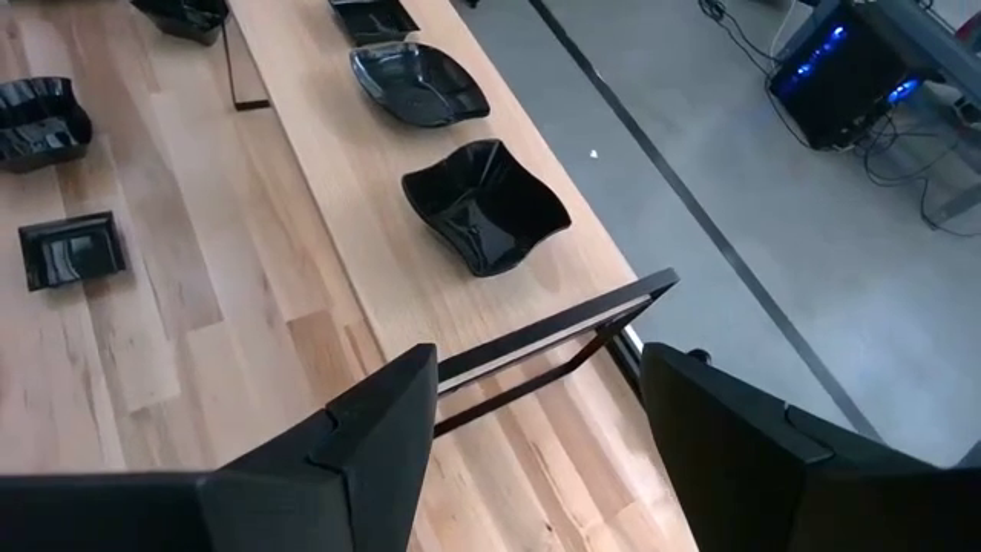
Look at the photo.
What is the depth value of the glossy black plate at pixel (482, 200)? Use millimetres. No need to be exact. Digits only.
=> 349
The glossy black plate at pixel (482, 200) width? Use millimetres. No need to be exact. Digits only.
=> 85
